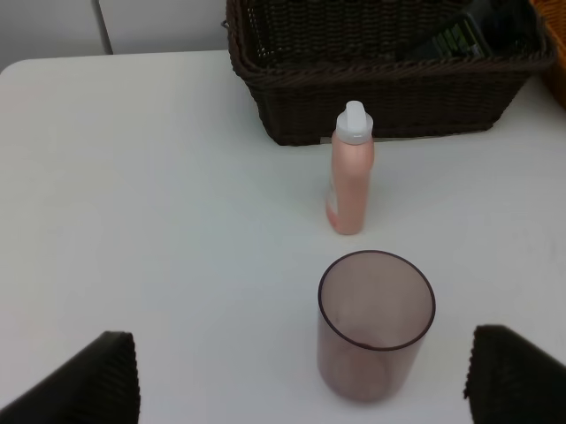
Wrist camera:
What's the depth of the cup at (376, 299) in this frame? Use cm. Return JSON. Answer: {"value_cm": 36.9}
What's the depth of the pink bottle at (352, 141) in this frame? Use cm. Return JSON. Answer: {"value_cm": 40.7}
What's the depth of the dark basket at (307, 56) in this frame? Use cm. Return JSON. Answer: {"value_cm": 62.4}
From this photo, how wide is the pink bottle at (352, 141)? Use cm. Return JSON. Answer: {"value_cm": 3.1}
